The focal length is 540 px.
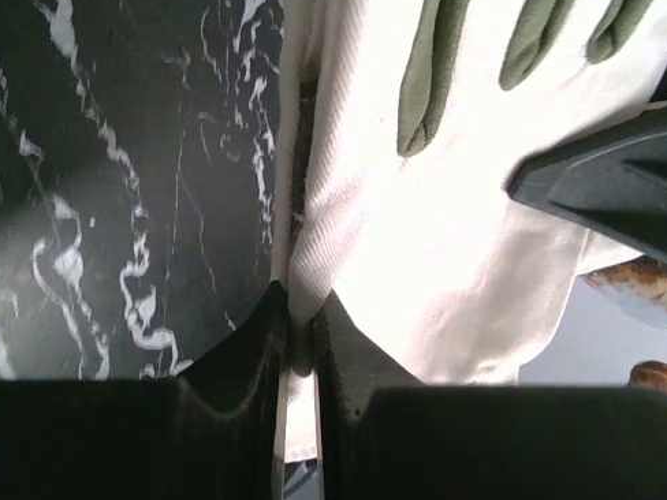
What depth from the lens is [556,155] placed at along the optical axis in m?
0.172

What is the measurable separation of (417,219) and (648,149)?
0.077 metres

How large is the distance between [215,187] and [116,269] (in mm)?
80

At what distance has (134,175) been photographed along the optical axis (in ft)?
0.885

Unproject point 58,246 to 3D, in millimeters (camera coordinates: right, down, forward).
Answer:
(-129, -1, 243)

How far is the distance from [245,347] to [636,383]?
0.751m

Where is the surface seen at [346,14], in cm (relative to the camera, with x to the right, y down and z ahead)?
(0.2, -3.9, 8.8)

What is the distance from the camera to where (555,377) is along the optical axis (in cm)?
78.9

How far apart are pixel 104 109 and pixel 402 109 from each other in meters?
0.177

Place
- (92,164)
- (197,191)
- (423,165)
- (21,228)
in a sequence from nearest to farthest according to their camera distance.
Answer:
(423,165) → (21,228) → (92,164) → (197,191)

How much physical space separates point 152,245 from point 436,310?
0.545ft

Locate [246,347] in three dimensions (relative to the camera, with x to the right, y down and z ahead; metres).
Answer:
(-0.015, 0.017, 0.095)

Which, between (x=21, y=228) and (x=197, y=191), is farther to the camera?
(x=197, y=191)

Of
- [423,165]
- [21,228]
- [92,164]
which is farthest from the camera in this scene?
[92,164]

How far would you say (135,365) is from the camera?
311 mm

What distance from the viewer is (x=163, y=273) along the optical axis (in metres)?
0.309

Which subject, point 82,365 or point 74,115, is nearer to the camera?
point 74,115

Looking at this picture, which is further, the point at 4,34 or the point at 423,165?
the point at 4,34

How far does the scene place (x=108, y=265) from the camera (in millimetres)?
272

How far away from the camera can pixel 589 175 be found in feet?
0.572

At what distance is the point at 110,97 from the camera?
9.58 inches

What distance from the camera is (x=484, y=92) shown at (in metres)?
0.141
